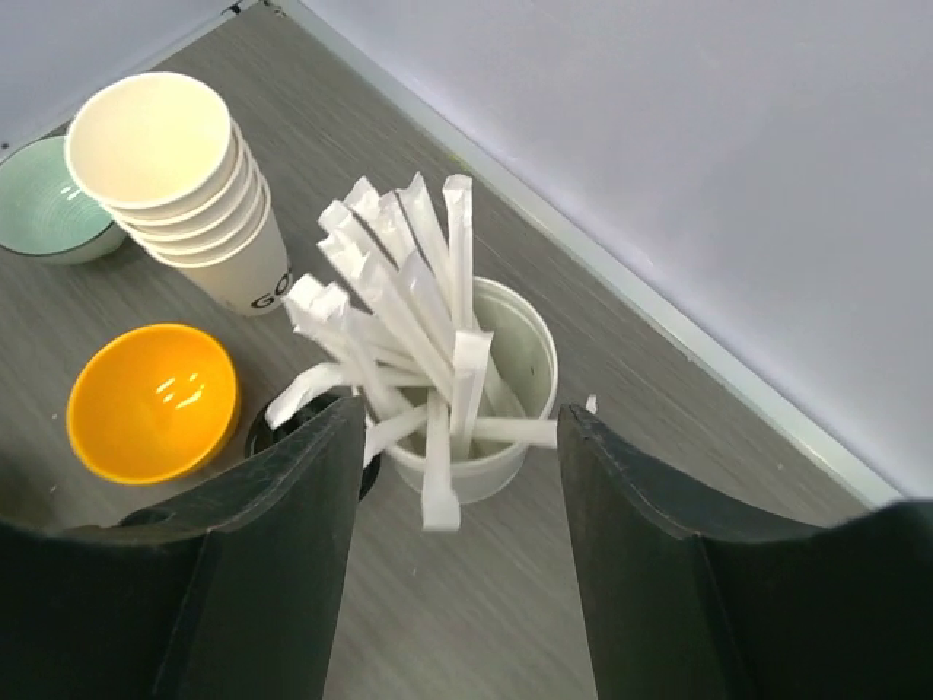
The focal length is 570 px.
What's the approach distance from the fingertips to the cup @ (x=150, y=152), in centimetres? 21
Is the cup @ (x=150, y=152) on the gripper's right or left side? left
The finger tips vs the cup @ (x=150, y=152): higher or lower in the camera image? lower
